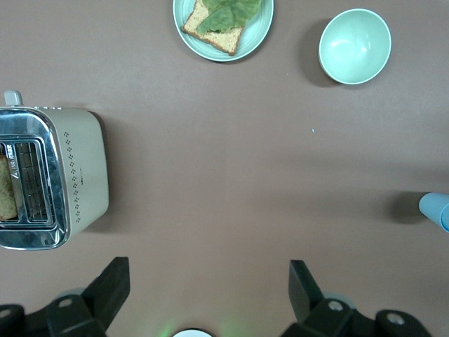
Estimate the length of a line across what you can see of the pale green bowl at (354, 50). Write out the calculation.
Real span ≈ 13.2 cm
Edges: (319, 46), (391, 46)
Span in the image = 391 − 319 = 72 px
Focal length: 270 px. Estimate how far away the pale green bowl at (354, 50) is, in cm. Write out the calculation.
Depth = focal length × real span / span in the image = 270 × 13.2 / 72 = 49.5 cm
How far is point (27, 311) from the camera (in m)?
0.724
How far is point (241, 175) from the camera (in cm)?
62.6
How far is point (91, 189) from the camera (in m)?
0.555
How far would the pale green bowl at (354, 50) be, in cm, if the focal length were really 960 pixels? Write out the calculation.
Depth = focal length × real span / span in the image = 960 × 13.2 / 72 = 176.0 cm
